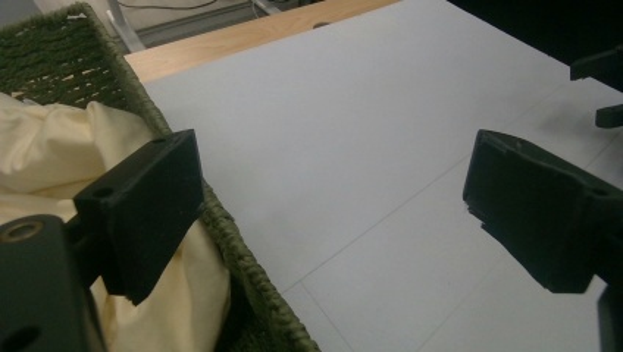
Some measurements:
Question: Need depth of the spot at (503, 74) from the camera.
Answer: 18.4 inches.

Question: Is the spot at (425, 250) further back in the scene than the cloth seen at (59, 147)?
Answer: Yes.

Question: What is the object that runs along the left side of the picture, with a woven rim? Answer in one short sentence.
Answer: It is a dark green woven basket with pale yellow cloth in it.

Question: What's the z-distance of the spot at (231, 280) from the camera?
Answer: 8.0 inches.

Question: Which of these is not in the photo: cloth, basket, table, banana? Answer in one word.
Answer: Banana

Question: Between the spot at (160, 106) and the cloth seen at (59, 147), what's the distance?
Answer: 5.6 inches.

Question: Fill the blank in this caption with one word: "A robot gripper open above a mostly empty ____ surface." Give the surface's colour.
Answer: White

